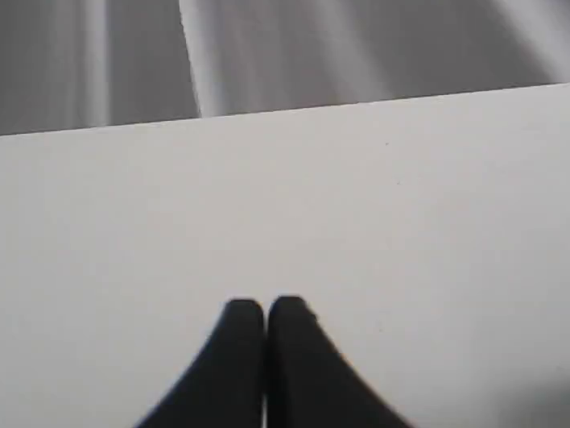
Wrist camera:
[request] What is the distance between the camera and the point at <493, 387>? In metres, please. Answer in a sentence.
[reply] Relative to the camera, the point at <493, 387> sits at a depth of 0.368 m.
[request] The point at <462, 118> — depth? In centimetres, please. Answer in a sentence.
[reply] Seen from the camera, the point at <462, 118> lies at a depth of 64.4 cm.
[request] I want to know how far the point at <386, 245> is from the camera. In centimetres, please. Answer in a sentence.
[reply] The depth of the point at <386, 245> is 48.2 cm.
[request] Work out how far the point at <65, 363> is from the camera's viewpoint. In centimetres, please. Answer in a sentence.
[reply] Relative to the camera, the point at <65, 363> sits at a depth of 40.6 cm.
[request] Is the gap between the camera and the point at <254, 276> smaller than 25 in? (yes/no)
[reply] yes
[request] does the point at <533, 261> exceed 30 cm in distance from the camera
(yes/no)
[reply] yes
